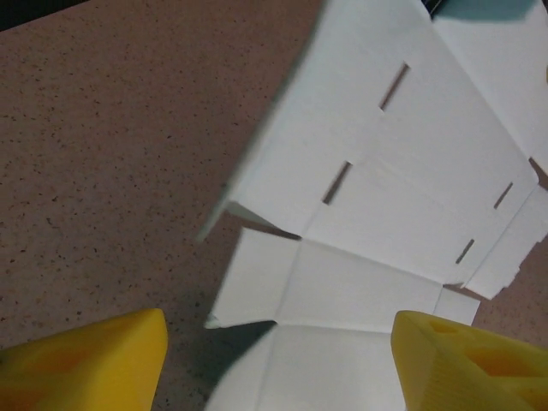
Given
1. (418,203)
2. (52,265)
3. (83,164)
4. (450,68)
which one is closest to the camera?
(450,68)

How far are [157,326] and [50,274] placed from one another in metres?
0.190

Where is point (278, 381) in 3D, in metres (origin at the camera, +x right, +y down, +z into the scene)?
(0.003, 0.096, 0.180)

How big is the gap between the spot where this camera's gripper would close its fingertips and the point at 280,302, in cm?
6.6

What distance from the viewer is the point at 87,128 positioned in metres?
0.293

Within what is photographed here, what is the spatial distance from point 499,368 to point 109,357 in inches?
3.17

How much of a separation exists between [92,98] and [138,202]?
117 millimetres

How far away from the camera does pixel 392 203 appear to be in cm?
16.8

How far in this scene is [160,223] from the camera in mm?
273

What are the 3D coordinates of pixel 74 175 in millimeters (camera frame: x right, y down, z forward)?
(-162, -24, 269)

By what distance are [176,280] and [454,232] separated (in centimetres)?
20.0

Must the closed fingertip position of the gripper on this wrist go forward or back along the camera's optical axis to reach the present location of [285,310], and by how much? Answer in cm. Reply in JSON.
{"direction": "forward", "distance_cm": 6.9}

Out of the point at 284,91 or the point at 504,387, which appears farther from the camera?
the point at 284,91

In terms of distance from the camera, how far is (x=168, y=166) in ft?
0.986

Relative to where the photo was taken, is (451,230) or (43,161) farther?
(43,161)

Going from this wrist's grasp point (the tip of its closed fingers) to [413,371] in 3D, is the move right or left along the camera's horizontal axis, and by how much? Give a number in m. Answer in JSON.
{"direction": "right", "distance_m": 0.033}

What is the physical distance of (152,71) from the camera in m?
0.347

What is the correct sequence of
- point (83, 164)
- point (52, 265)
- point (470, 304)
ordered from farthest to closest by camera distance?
point (83, 164), point (470, 304), point (52, 265)

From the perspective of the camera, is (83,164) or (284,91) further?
(83,164)

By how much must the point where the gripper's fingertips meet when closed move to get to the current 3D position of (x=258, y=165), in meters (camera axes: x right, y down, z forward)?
(-0.007, -0.048, 0.026)

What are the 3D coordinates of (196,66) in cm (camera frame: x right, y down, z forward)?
(-8.7, -15.5, 37.1)

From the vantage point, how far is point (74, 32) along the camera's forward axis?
33.8cm

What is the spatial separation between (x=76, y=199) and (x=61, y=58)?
15.6 centimetres

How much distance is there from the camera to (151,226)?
0.886 ft

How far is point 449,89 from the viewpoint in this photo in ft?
0.489

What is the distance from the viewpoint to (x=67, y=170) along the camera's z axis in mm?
269

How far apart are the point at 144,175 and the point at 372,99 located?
219 millimetres
